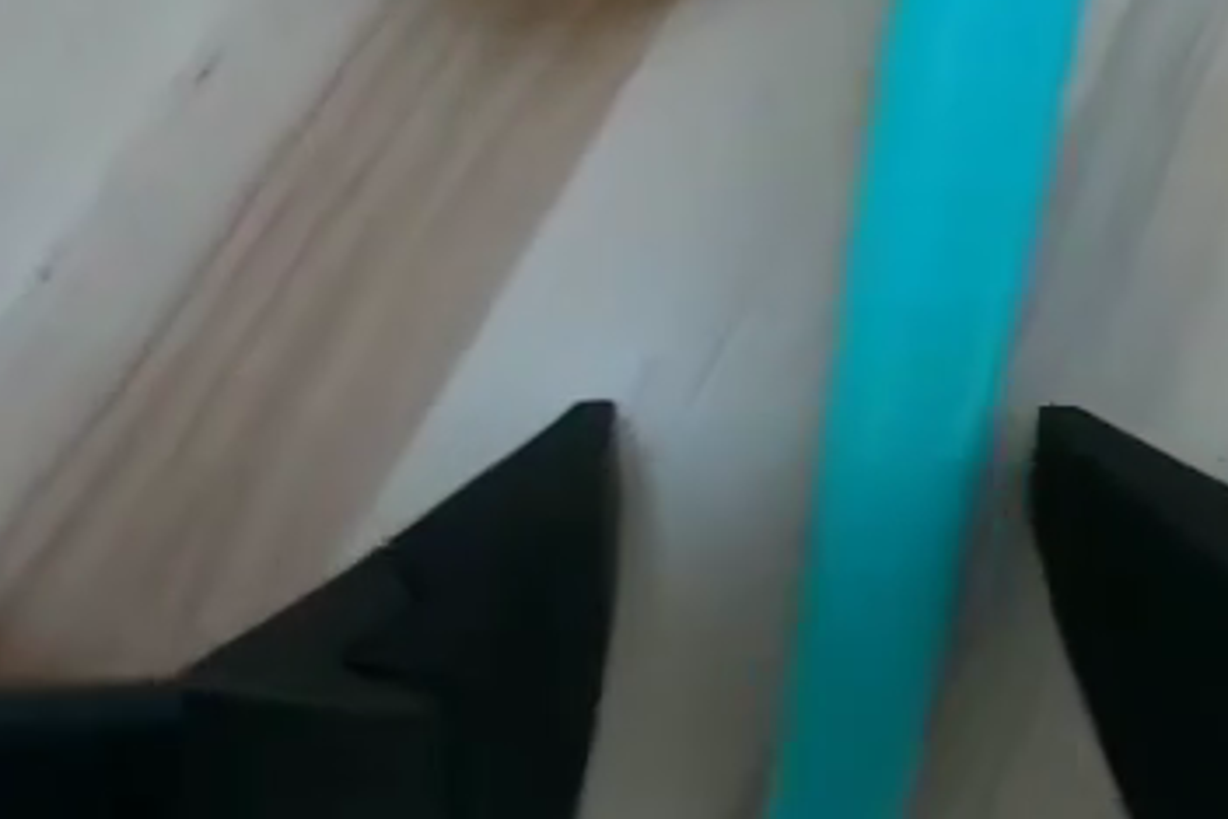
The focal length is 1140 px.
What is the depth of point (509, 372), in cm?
10.3
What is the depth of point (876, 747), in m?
0.094
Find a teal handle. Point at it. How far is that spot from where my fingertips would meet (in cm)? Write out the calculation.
Where the fingertips would meet: at (830, 461), depth ~ 11.0 cm
Teal handle: at (981, 29), depth ~ 10.4 cm
Forward = object depth - fingertip depth = 10.4 - 11.0 = -0.6 cm
Right of the fingertips ~ 1.3 cm
Down from the fingertips ~ -4.0 cm
Straight-line distance = sqrt(forward**2 + right**2 + down**2) = sqrt((-0.6)**2 + 1.3**2 + (-4.0)**2) = 4.2 cm
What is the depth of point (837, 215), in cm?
10.5
